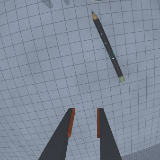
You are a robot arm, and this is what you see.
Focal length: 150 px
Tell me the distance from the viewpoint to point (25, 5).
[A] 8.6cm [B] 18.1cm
B
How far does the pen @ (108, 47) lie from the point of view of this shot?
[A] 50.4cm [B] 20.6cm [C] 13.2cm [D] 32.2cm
B
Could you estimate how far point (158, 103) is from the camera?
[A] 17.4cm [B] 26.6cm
B
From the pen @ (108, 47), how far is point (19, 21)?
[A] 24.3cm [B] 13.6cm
B
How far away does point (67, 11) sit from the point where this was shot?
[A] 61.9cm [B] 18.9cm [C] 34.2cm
B
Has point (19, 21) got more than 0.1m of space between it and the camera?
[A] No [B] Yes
B
